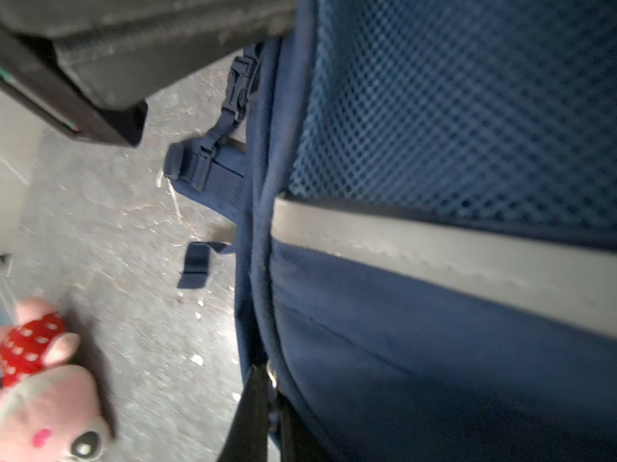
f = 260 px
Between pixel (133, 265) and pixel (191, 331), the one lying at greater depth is pixel (133, 265).
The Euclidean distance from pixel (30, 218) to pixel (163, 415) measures 42.6 cm.
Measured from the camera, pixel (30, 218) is 39.8 cm away.
